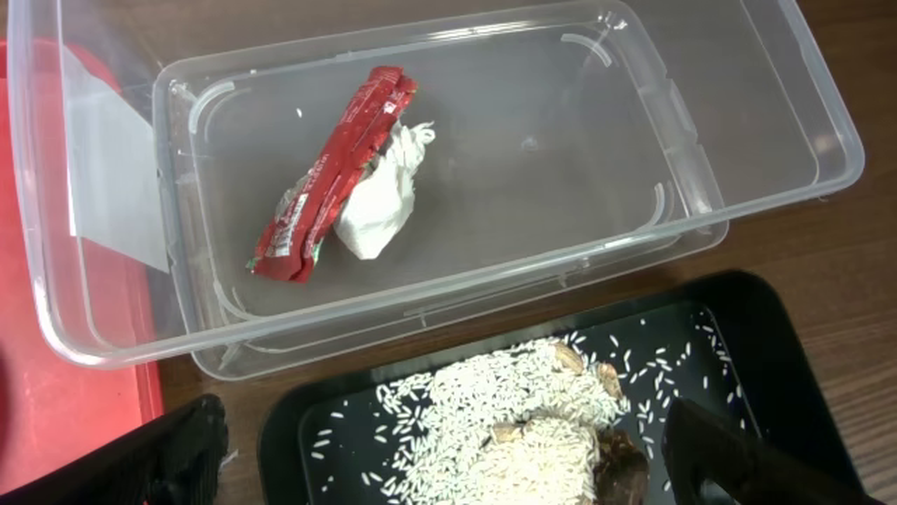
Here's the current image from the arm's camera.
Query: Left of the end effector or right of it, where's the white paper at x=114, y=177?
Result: left
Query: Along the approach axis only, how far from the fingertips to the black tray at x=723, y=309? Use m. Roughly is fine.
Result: roughly 0.15 metres
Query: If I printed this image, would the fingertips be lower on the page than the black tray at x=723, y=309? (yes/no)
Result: yes
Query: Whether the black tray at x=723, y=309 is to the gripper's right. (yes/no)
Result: yes
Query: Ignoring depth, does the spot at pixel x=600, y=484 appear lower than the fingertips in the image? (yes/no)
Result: yes
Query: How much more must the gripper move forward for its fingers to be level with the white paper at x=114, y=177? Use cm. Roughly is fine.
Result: roughly 11 centimetres
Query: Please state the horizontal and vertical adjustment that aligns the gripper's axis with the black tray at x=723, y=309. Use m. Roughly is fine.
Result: right: 0.16 metres, down: 0.07 metres
